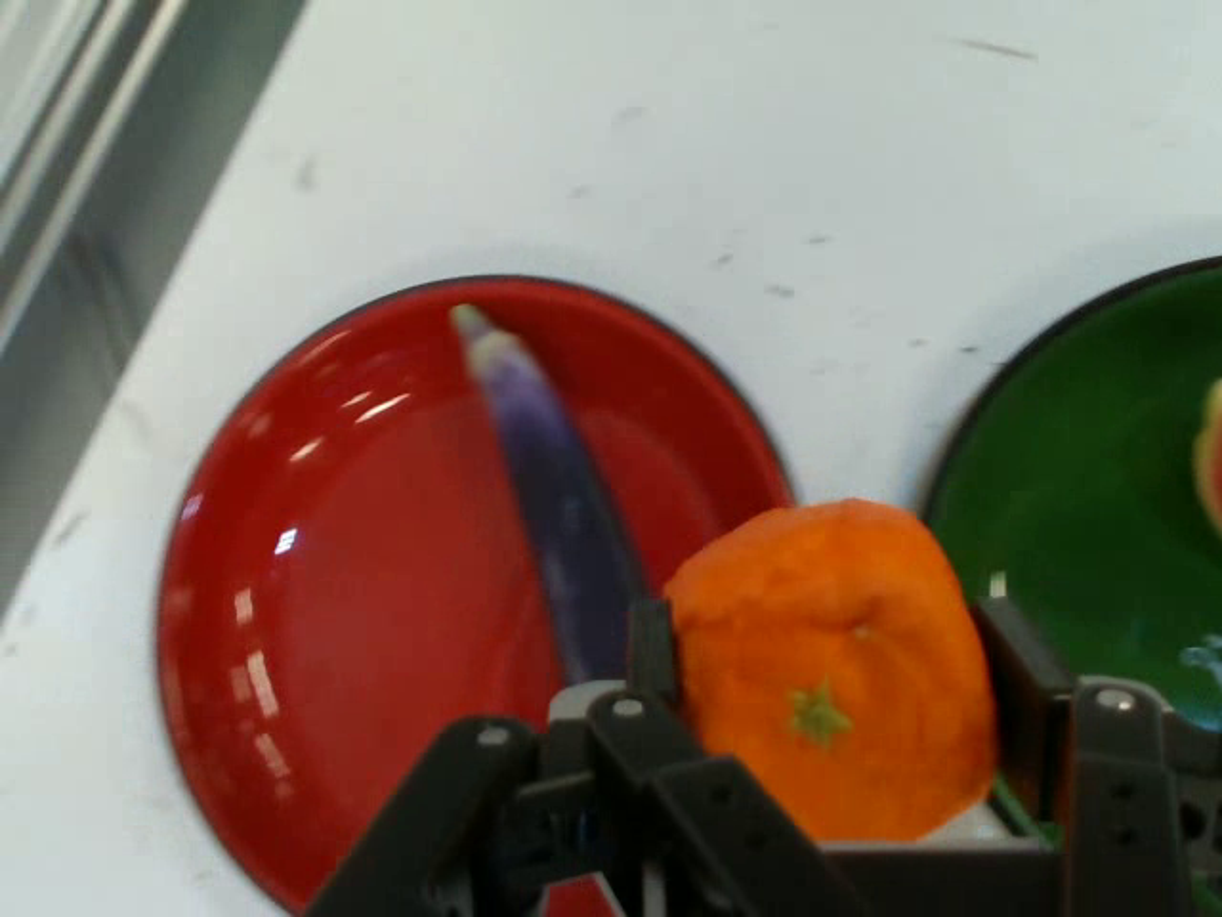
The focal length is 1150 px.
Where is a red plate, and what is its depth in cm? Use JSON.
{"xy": [354, 606], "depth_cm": 45.0}
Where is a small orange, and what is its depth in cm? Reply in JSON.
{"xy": [833, 669], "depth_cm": 16.3}
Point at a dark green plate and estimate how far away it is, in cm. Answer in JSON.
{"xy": [1062, 495], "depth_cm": 39.3}
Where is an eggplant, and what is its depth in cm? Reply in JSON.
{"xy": [587, 562], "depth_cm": 39.8}
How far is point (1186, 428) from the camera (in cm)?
39.1
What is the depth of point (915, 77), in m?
0.45
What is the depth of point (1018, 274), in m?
0.42
